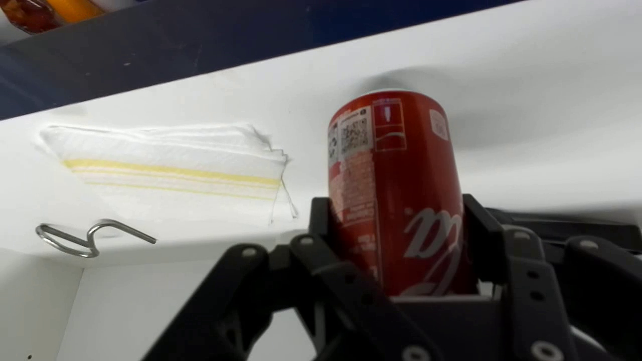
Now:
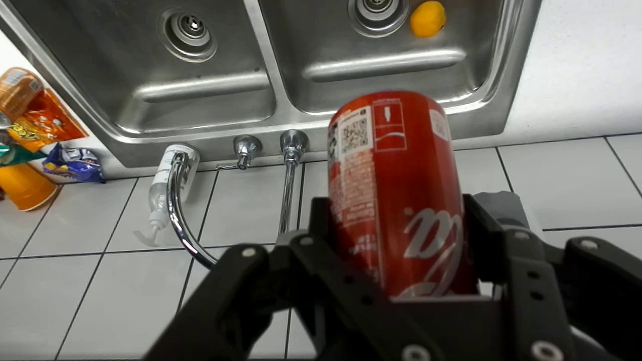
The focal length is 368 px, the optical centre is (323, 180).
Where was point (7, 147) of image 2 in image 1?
out of view
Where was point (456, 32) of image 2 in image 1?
out of view
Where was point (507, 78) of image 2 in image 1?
out of view
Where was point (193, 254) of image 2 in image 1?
out of view
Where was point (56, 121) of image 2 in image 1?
out of view
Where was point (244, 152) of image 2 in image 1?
out of view
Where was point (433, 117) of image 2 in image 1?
moved
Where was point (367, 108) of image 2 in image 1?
moved
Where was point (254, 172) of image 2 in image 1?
out of view
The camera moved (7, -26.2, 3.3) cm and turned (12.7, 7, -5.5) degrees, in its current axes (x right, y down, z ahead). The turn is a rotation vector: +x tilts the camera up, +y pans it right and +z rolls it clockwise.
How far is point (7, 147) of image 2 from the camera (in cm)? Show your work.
Same point in image 1: out of view, so can't triangulate
Depth ≈ 71.5 cm
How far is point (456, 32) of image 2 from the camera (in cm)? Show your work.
Same point in image 1: out of view, so can't triangulate
Depth ≈ 68.1 cm
